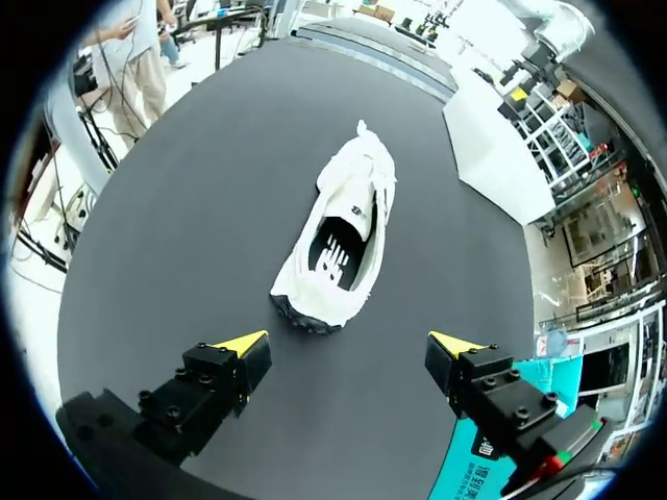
How far does pixel (381, 216) lie from the point of view of this shot? Use a full sentence. Pixel (381, 216) has a depth from the camera of 22.0 centimeters.
How far does the shoe @ (340, 239) lie from the point of view of this shot? Use a full sentence. The shoe @ (340, 239) has a depth from the camera of 24.6 centimeters.
How far does pixel (380, 209) lie from the point of view of this shot? Use a full sentence. Pixel (380, 209) has a depth from the camera of 22.1 centimeters.
How far does pixel (176, 172) lie from the point of view of this shot? Use a full sentence. Pixel (176, 172) has a depth from the camera of 23.4 centimeters.
How far does pixel (304, 420) lie from the point of view of this shot? Use a full sentence. Pixel (304, 420) has a depth from the camera of 19.6 centimeters.
How far does pixel (397, 320) lie from the point of view of this shot? Use a full sentence. Pixel (397, 320) has a depth from the camera of 28.0 centimeters.
